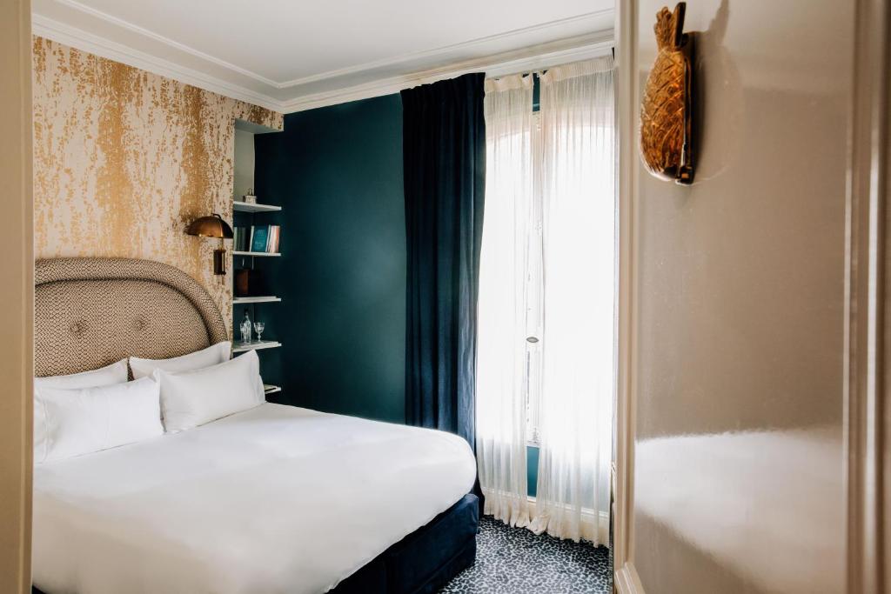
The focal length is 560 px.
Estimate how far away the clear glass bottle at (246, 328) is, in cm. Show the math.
Endpoints: (245, 309), (245, 343)
Real size ≈ 24.8 cm
Size in pixels = 343 - 309 = 34 px
Depth = focal length × real size / size in pixels = 560 × 24.8 / 34 = 408.5 cm
